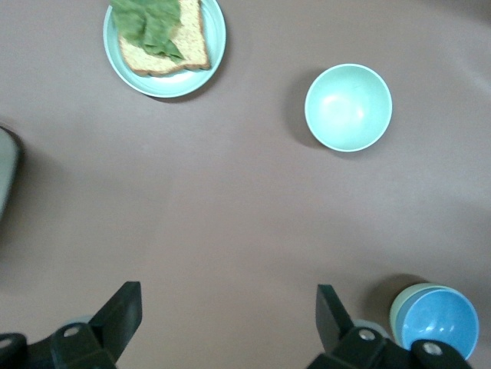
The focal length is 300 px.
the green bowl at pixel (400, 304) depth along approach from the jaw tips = 31.3 cm.
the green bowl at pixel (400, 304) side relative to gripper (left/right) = Right.
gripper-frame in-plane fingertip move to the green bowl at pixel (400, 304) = Right: 26.2 cm, down: 15.8 cm.
